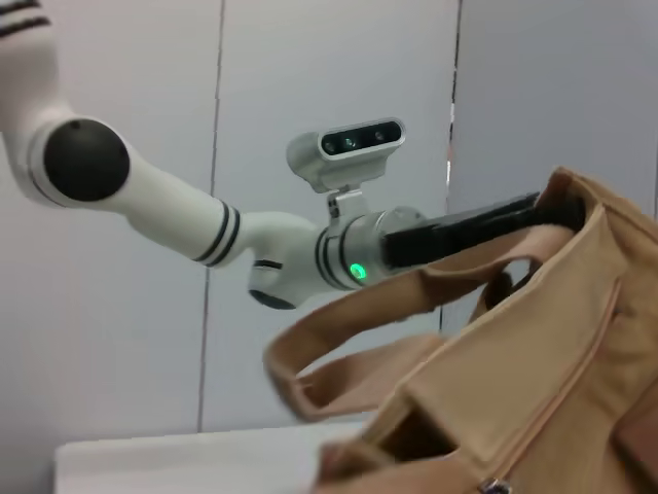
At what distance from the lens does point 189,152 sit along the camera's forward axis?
2.951 ft

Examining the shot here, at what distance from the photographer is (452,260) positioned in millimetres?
300

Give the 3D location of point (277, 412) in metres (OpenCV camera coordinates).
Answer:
(-0.089, 0.248, 0.946)

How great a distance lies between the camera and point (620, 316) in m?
0.275

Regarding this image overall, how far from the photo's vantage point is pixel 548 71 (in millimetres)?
868

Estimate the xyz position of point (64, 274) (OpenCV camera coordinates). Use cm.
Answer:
(-36.0, 3.4, 83.2)

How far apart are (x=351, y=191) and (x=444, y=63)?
660mm

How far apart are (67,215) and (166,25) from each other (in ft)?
0.977

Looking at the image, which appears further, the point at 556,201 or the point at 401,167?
the point at 401,167

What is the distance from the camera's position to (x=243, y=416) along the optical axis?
0.927m

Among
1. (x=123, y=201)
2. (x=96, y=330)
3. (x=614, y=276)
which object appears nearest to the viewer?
(x=614, y=276)

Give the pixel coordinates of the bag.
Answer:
(535, 391)

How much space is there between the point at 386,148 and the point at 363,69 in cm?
57.4

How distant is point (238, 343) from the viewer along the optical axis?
3.034 feet

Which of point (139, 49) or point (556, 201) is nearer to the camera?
point (556, 201)

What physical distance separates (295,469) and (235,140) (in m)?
0.469

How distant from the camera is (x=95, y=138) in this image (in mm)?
454

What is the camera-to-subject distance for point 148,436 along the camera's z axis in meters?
0.870
